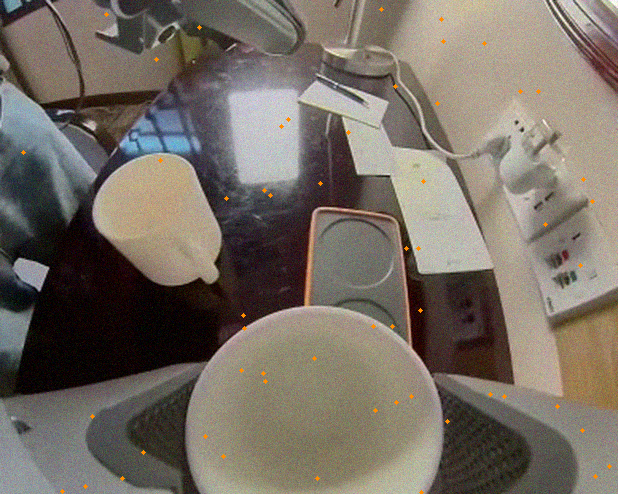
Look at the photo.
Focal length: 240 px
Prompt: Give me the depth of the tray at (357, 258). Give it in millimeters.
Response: about 231 mm

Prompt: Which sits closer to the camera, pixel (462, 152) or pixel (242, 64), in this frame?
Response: pixel (462, 152)

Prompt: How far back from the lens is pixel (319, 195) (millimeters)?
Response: about 287 mm

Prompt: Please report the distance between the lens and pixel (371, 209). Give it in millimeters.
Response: about 285 mm

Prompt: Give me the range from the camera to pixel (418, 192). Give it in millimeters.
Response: about 307 mm

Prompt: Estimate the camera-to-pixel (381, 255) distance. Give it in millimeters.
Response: about 235 mm

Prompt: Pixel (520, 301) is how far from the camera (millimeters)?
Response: about 223 mm

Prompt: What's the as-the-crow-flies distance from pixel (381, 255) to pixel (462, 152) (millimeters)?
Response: about 287 mm

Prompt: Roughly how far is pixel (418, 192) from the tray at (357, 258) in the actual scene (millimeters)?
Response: about 155 mm

